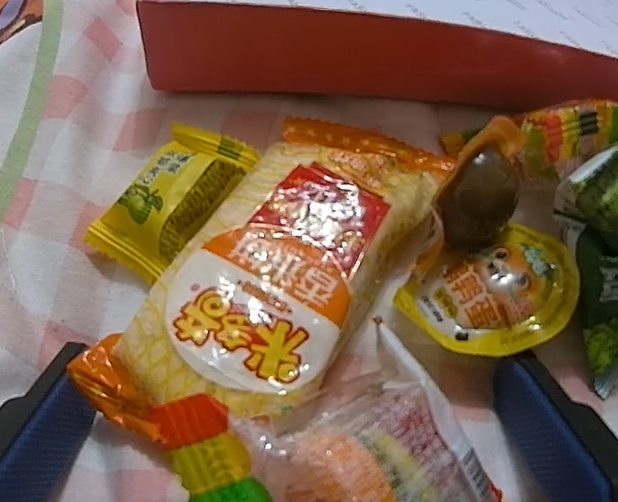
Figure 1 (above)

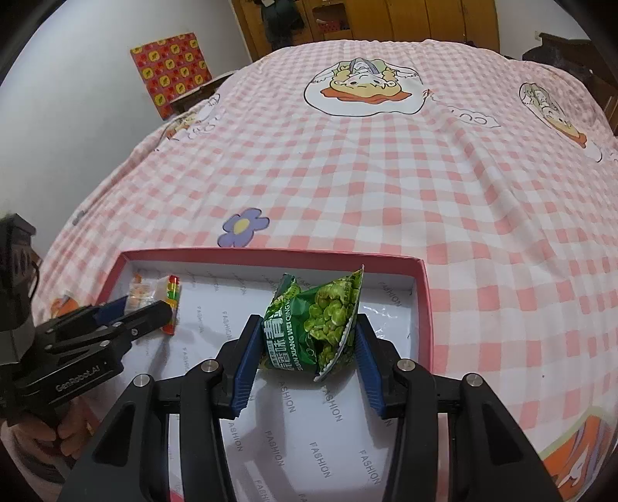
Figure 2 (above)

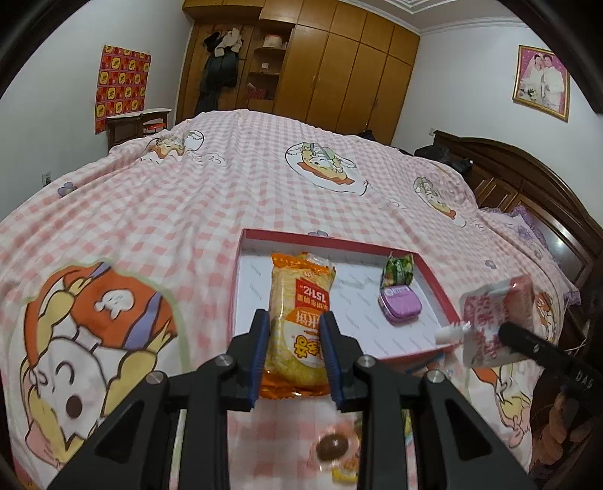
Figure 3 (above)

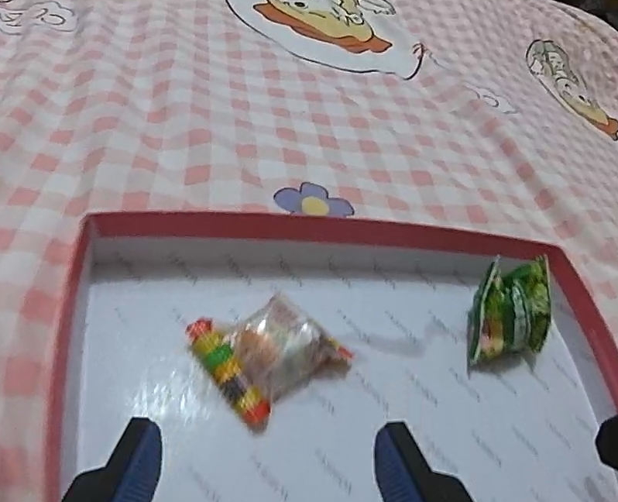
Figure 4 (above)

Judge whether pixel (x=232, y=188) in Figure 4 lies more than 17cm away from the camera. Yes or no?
Yes.
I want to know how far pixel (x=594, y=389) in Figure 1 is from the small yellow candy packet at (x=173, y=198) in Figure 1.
11.6cm.
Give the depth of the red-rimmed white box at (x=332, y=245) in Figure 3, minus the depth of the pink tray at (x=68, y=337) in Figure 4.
15.2cm.
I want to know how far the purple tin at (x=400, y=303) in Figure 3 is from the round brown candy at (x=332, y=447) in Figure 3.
18.4cm.
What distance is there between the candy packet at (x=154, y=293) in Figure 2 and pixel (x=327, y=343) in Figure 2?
14.7cm.
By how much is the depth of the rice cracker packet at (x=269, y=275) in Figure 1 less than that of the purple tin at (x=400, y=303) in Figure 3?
16.4cm.
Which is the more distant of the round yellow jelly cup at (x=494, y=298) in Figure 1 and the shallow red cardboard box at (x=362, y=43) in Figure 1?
The shallow red cardboard box.
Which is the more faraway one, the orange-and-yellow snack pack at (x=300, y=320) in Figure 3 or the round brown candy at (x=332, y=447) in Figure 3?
The round brown candy.
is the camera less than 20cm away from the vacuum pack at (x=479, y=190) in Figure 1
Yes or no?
Yes.
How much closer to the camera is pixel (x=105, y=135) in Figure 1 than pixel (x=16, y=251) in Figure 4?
6.5cm.
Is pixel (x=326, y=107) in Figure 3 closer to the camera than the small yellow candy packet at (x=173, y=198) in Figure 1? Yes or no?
No.
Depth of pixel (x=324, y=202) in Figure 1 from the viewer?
10.5cm.
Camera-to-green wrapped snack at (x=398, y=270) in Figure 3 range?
29.0cm.
